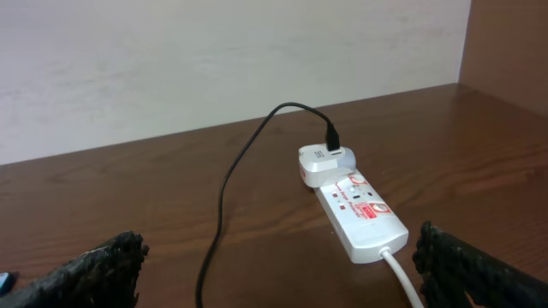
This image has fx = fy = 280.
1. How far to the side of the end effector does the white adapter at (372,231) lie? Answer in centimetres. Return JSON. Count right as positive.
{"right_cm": 10.0}
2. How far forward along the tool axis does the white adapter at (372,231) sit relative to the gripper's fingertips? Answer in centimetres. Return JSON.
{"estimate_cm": 15.0}
